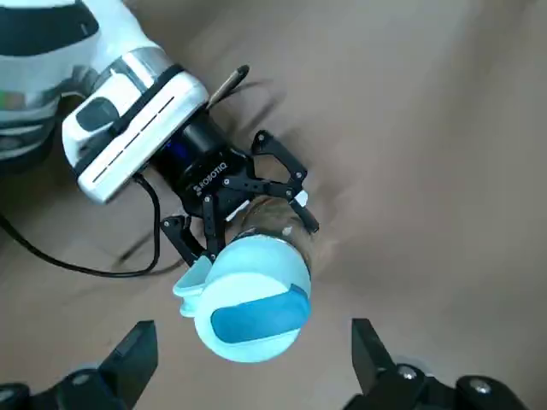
Estimate how far from the lens the light-blue lid at (252, 299) is. Roughly is fine. 177 mm
How far does the surface at (484, 152) lie from the point of view of this shot? Roughly is fine. 353 mm
Find the depth of the surface at (97, 96). Roughly is fine. 270 mm
What distance separates the surface at (97, 96) from the light-blue lid at (252, 299)? Roughly is fine. 215 mm
depth of the surface at (38, 180)
Roughly is fine. 404 mm
Along the camera's viewing axis, how much farther is the surface at (384, 174) than the surface at (243, 268)? Roughly is fine. 184 mm
